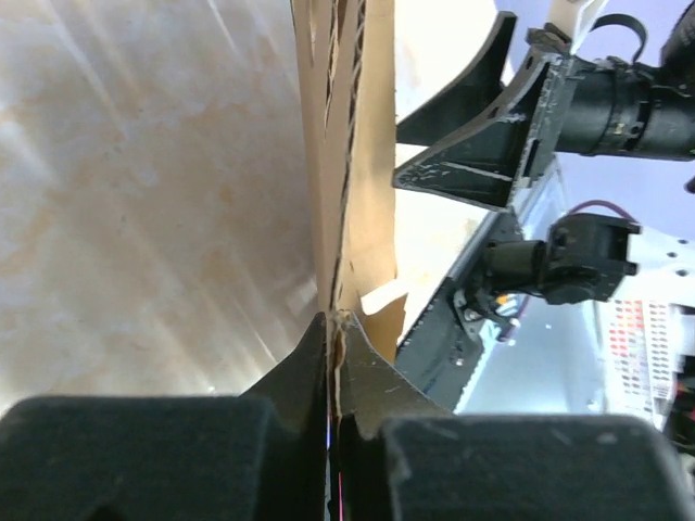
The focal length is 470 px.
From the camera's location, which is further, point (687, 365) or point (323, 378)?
point (687, 365)

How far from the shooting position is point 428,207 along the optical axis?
0.489m

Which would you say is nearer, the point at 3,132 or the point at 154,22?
the point at 3,132

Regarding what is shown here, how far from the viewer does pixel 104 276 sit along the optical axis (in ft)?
0.814

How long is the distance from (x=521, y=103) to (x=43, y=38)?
0.260 m

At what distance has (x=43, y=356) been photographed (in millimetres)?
225

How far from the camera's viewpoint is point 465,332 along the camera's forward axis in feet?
1.736

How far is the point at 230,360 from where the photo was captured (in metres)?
0.306

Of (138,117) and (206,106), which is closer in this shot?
(138,117)

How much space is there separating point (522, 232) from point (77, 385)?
57.4cm

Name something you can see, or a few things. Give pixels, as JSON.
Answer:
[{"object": "cardboard", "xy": [351, 163]}]

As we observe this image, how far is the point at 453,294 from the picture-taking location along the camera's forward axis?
1.679 feet

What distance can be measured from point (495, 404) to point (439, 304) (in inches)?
7.12

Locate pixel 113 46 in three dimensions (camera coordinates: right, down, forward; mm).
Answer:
(-130, -119, 255)

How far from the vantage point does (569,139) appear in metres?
0.312

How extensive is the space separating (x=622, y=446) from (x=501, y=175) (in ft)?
0.965

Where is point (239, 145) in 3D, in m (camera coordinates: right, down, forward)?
(-0.073, -0.078, 0.316)

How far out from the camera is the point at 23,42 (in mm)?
222
